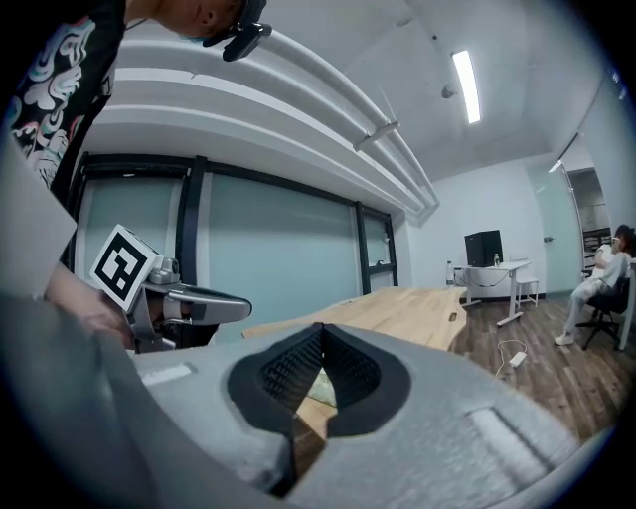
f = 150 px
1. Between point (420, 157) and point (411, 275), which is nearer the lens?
Point (411, 275)
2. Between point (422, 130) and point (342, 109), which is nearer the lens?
Point (342, 109)
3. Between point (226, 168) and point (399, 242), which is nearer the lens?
Point (226, 168)
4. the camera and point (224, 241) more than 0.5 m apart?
Yes
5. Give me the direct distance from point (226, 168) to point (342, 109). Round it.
1.0 m
